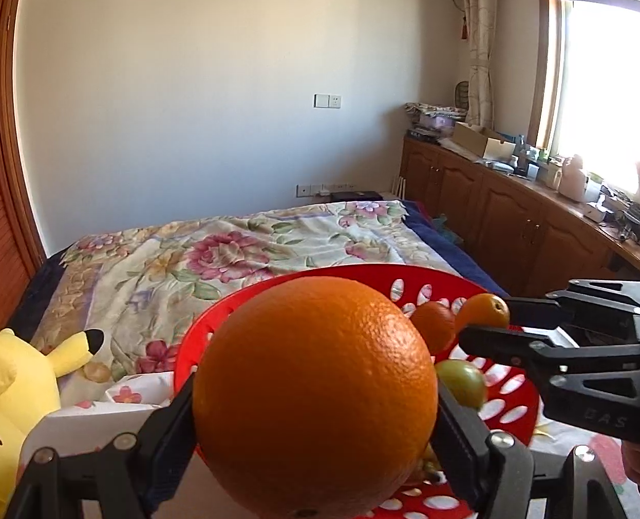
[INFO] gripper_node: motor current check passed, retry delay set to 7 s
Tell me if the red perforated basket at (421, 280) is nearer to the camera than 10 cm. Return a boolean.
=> false
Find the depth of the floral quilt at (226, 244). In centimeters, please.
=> approximately 102.3 cm
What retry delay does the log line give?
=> The retry delay is 7 s.
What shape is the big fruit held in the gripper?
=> It is round, like a ball.
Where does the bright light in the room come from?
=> It comes from the window on the right, which looks washed out.
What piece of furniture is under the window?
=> A long wooden cabinet with things on top is under the window.
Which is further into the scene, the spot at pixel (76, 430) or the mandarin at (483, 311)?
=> the spot at pixel (76, 430)
